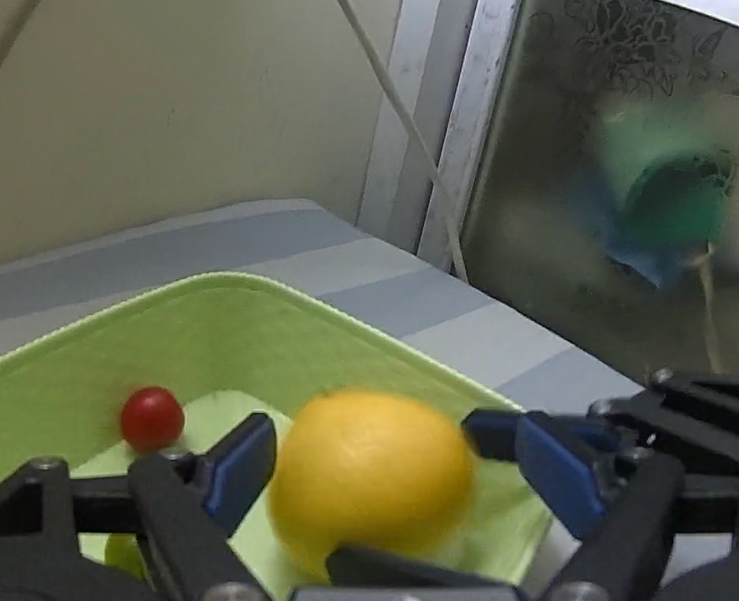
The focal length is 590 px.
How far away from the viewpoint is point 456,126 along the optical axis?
526mm

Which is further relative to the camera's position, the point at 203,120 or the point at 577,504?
the point at 203,120

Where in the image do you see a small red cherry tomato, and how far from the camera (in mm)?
[152, 417], 211 mm

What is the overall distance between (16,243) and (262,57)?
0.23m

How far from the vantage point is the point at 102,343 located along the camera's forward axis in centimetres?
21.1

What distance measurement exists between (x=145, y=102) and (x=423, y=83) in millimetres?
246

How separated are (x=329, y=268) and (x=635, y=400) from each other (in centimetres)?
25.7

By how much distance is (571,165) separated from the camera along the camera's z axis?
474 mm

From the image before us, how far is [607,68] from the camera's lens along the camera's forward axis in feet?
1.38

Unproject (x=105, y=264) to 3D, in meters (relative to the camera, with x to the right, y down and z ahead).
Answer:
(-0.178, -0.023, 0.366)

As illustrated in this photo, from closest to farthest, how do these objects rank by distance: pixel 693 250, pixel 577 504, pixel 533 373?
pixel 577 504 < pixel 533 373 < pixel 693 250

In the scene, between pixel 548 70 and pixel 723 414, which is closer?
pixel 723 414

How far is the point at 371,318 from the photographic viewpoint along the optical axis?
35.0cm

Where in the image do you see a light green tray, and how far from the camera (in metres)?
(38, 393), 0.189 metres

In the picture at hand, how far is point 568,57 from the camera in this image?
0.44 metres

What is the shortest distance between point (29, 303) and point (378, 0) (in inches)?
14.64

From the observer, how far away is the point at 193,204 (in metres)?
0.45

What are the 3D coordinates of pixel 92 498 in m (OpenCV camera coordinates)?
(-0.048, 0.034, 0.089)

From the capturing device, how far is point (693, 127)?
0.38m
